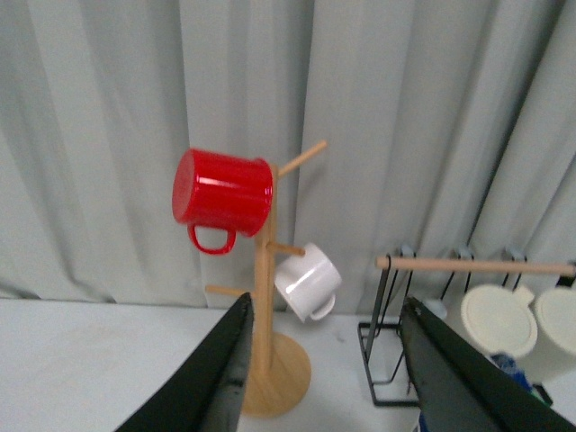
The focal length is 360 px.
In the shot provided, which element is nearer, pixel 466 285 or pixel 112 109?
pixel 112 109

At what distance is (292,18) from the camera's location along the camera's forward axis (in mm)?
329

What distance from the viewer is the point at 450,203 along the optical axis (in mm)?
436

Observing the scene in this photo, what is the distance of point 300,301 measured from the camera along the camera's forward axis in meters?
0.396

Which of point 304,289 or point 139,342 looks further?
point 139,342

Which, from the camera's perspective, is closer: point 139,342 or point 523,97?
point 523,97

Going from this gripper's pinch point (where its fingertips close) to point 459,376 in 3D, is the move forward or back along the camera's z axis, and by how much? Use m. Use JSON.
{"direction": "back", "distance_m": 0.031}

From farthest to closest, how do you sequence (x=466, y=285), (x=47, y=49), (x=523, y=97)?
(x=466, y=285) → (x=523, y=97) → (x=47, y=49)

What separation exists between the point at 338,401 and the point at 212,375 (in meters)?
0.430

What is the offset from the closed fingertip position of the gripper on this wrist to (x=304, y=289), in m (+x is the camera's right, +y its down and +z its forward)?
(0.010, 0.054, 0.297)

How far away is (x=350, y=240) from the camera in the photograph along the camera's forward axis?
1.531 feet

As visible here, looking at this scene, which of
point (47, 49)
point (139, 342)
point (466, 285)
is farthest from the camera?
point (139, 342)

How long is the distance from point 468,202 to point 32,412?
1.908ft

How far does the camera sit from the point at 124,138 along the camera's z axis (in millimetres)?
393

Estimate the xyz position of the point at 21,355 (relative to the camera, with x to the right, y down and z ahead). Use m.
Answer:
(-0.361, 0.181, 0.482)

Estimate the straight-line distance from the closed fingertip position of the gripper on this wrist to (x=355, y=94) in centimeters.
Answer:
29.9

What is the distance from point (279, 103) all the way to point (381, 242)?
0.231 metres

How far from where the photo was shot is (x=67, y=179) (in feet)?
1.424

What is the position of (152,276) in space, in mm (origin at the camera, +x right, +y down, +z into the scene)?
(-195, 80, 518)

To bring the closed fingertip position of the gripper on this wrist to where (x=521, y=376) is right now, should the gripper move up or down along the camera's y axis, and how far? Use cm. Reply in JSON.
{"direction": "down", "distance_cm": 8.2}

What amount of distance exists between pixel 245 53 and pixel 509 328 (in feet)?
1.219

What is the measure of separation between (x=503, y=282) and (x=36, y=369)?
1.972 ft

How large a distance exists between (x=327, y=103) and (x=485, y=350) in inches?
11.25

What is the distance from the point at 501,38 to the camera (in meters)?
0.330

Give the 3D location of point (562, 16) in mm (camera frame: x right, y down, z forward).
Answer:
(248, -185, 323)

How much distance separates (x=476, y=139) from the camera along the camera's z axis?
388 mm

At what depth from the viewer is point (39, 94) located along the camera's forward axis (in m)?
0.378
